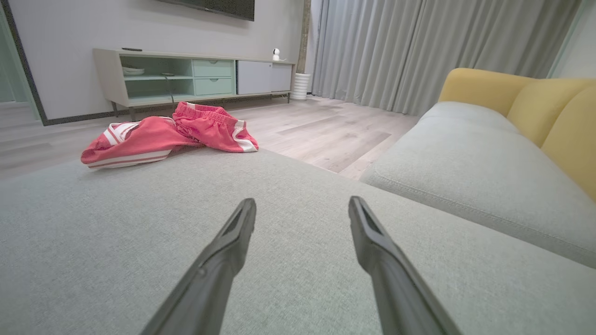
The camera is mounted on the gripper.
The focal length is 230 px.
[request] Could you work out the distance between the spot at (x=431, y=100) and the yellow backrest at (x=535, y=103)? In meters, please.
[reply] 1.91
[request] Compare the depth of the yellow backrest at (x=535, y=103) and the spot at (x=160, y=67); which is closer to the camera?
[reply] yellow backrest at (x=535, y=103)
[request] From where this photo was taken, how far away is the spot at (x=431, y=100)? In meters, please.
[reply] 3.15
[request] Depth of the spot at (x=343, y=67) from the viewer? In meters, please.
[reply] 3.67
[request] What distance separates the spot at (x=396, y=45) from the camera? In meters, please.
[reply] 3.16
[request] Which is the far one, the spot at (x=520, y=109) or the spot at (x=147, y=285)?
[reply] spot at (x=520, y=109)
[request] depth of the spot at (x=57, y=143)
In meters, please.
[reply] 1.31
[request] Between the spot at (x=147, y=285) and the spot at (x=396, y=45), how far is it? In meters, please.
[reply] 3.91
